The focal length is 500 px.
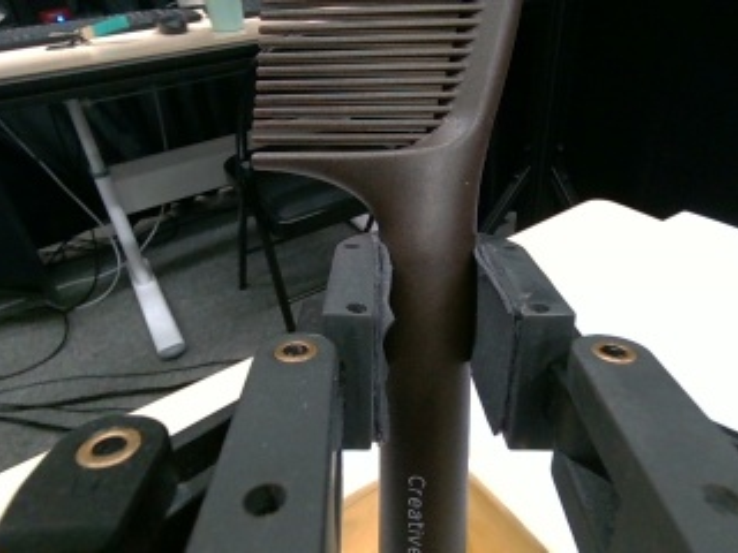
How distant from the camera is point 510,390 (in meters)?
0.079

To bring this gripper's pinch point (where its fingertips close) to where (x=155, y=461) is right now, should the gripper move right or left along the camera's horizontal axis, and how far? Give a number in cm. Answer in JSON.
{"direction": "left", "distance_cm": 4.0}

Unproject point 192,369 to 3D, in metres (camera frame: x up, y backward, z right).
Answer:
(-0.233, -1.268, -0.438)

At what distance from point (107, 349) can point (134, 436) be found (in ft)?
4.794

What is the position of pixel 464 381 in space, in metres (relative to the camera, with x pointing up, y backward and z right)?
(-0.021, -0.101, 0.020)

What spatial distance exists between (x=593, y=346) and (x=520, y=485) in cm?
22.7

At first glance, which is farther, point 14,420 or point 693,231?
point 14,420

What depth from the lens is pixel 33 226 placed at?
5.196 ft

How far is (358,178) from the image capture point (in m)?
0.096

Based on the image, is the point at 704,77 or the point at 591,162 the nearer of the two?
the point at 704,77

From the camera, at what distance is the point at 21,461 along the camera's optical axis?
3.578 ft

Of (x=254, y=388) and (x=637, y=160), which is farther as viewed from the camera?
(x=637, y=160)

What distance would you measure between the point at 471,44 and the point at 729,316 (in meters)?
0.379

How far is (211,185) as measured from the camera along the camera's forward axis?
5.056 feet

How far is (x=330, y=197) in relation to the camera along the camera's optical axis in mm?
1094

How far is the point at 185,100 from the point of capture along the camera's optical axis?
1532 mm

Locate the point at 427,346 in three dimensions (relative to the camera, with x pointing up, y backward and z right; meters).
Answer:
(-0.014, -0.097, 0.011)

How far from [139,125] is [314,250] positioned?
2.104 ft

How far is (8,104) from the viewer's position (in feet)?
2.386

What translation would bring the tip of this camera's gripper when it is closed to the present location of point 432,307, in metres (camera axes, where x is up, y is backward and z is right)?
(-0.004, 0.015, -0.003)

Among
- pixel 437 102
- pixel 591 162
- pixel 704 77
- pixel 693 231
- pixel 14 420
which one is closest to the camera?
pixel 437 102

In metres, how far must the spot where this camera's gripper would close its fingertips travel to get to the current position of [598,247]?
0.429

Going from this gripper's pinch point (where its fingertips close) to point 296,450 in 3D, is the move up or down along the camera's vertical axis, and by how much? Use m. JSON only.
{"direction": "down", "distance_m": 0.017}

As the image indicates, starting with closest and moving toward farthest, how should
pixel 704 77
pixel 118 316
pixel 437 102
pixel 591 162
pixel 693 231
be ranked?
pixel 437 102, pixel 693 231, pixel 704 77, pixel 591 162, pixel 118 316

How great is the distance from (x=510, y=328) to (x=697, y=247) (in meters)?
0.459

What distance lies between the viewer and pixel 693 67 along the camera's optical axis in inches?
38.79

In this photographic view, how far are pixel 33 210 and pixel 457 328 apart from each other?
179.9cm
